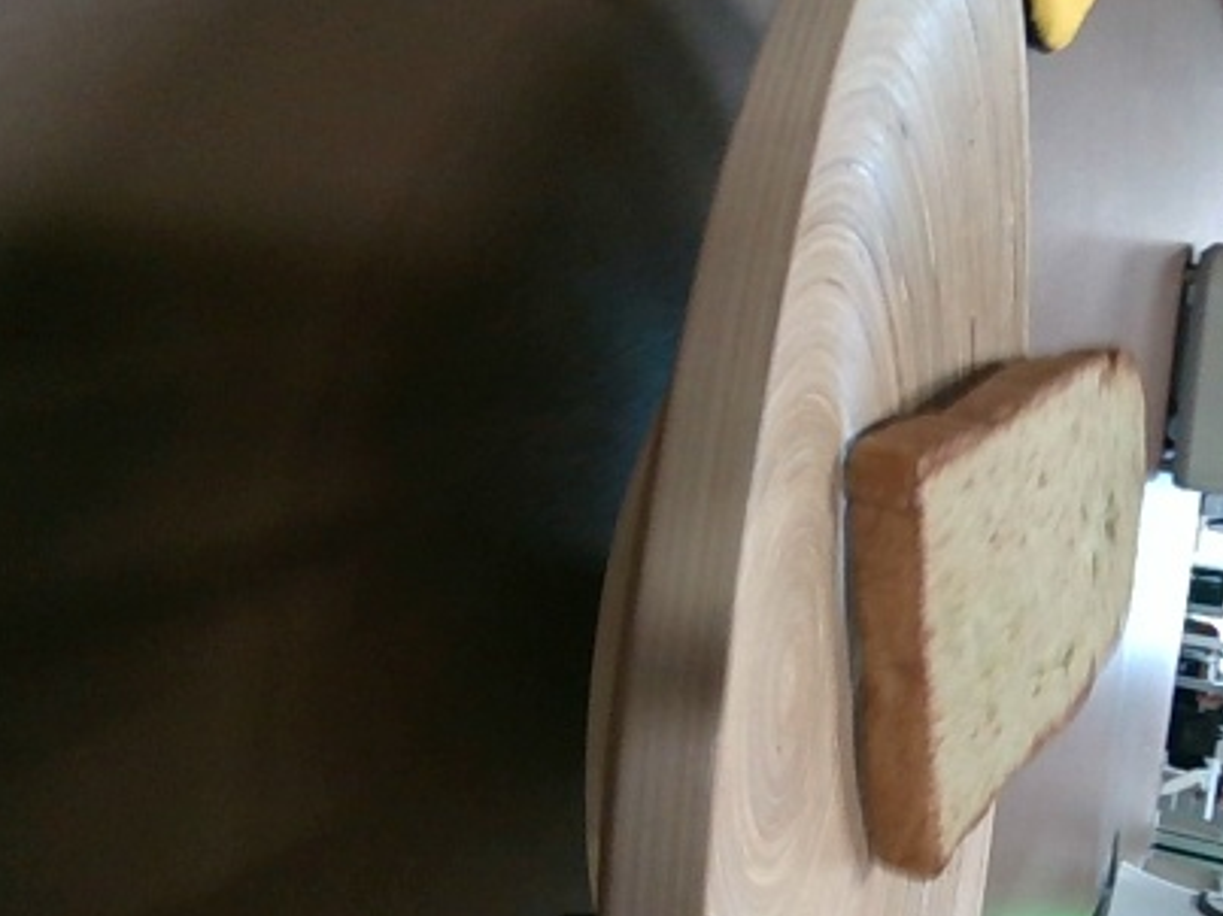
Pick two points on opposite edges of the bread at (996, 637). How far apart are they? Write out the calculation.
True span ~ 10.2 cm
Edge pixels: (996, 371), (996, 796)
Span in pixels = 796 - 371 = 425 px
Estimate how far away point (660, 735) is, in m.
0.107
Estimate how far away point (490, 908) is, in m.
0.203
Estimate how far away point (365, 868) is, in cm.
17.4
